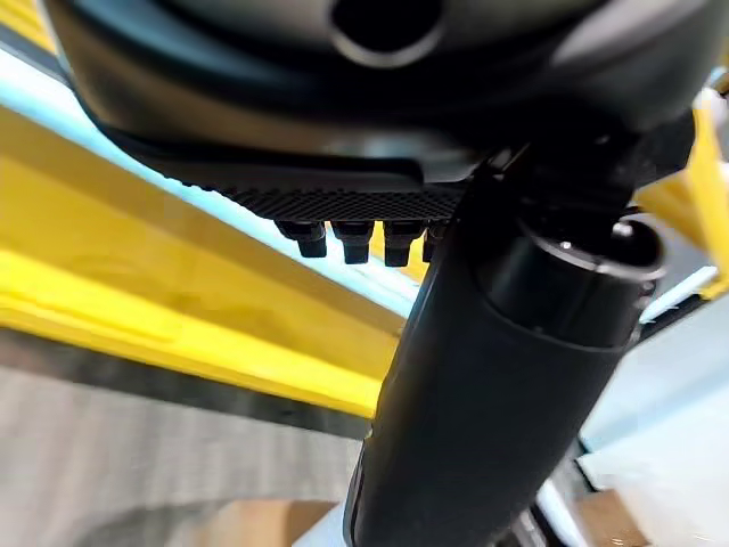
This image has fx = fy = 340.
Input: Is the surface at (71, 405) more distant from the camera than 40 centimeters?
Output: yes
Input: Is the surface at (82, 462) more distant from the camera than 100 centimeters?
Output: no
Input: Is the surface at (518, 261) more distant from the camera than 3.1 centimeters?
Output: yes
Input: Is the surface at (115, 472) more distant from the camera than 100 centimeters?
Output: no
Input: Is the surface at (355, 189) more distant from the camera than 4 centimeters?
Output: yes
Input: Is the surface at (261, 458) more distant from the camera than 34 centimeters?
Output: yes
